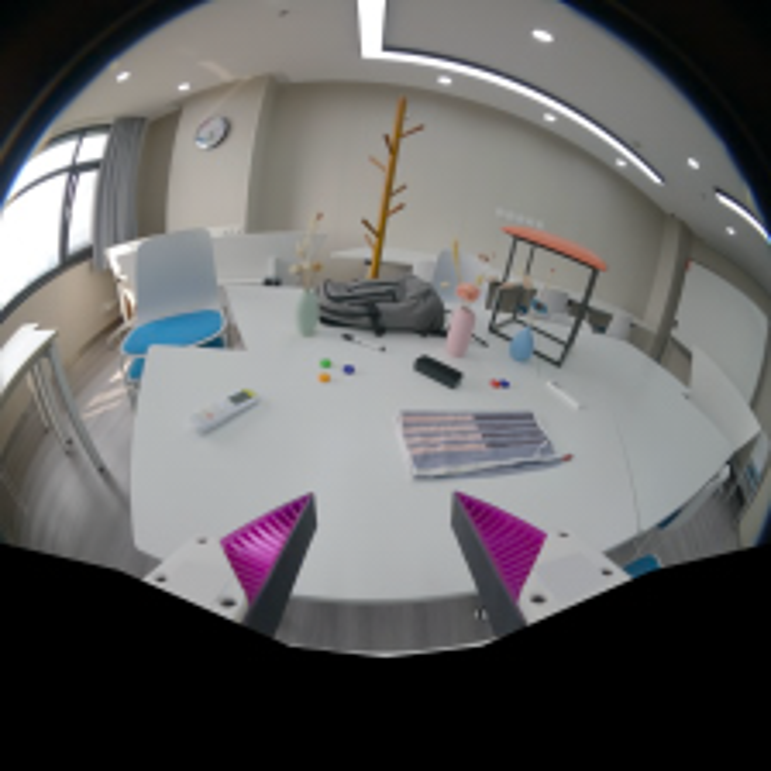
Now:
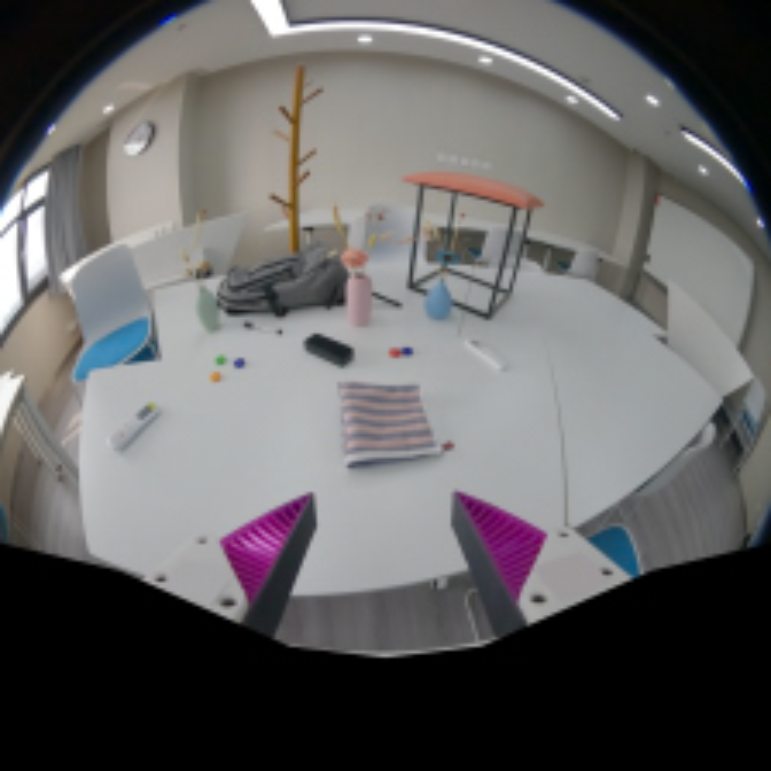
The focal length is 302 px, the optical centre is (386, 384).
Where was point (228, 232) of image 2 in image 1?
[304, 248]
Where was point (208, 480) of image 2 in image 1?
[333, 476]
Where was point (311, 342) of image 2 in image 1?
[421, 362]
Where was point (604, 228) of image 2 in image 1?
[638, 293]
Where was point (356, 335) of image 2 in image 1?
[455, 364]
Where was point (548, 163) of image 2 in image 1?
[595, 226]
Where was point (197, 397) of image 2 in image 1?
[306, 393]
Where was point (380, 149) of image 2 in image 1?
[445, 196]
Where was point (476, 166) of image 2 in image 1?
[531, 224]
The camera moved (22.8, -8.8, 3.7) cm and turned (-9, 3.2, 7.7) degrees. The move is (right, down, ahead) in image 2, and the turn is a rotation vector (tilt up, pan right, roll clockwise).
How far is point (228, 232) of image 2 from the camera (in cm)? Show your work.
Match in image 1: (304, 248)
Lens distortion: too large to triangulate
Depth by eye ≈ 143.9 cm
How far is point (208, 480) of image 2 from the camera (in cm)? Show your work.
Match in image 1: (333, 476)
Lens distortion: too large to triangulate
Depth by eye ≈ 46.4 cm
